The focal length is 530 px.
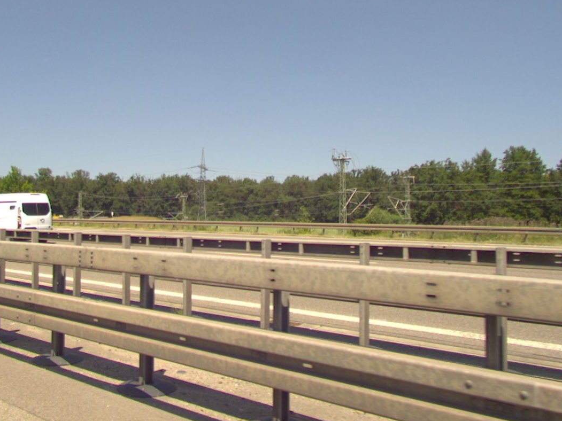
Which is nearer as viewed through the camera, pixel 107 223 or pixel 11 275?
pixel 11 275

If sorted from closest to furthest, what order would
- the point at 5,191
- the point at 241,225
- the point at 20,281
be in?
the point at 20,281
the point at 241,225
the point at 5,191

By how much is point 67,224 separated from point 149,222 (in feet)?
54.8

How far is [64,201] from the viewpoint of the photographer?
21.6 meters

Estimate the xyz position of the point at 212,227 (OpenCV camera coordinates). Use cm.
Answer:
(-454, 107, 3487)

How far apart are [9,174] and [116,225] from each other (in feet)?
86.7

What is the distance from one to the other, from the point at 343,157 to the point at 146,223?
26.9 metres

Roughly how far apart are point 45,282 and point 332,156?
49.5 m

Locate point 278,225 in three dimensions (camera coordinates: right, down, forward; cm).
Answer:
(-20, 87, 3192)

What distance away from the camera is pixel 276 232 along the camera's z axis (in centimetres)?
3261

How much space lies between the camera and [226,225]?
112 feet

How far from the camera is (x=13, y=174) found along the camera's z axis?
5900 cm

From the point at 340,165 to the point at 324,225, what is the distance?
29.5m

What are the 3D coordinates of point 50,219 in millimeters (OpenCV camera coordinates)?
(-9461, 383, 21002)

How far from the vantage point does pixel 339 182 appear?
5865 centimetres

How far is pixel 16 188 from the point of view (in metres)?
58.0

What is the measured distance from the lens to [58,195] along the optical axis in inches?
843

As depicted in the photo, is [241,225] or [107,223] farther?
[107,223]

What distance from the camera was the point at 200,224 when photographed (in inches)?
1395

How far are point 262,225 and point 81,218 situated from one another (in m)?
12.8

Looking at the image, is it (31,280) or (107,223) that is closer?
(31,280)

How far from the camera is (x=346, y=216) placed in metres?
58.7

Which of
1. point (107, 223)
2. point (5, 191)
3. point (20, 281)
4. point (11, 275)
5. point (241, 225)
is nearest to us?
point (20, 281)
